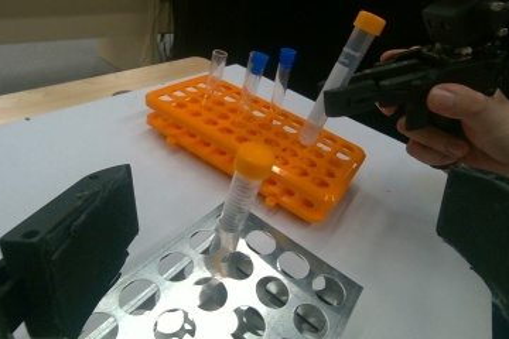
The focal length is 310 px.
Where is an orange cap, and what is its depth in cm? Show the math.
Position in the image: (255, 157)
Endpoints: (236, 154), (272, 167)
Size in the image = sqrt((272 - 236)**2 + (167 - 154)**2) = 38 px
Real size ~ 2.1 cm
Distance = focal length * real size / size in the image = 310 * 2.1 / 38 = 17.1 cm
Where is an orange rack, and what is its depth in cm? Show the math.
Position in the image: (202, 123)
Endpoints: (147, 93), (343, 191)
Size in the image = sqrt((343 - 147)**2 + (191 - 93)**2) = 219 px
Real size ~ 24.2 cm
Distance = focal length * real size / size in the image = 310 * 24.2 / 219 = 34.3 cm
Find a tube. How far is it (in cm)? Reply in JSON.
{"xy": [369, 24], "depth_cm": 22.5}
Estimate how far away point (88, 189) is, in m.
0.072
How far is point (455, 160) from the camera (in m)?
0.280
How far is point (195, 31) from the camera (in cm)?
139.4
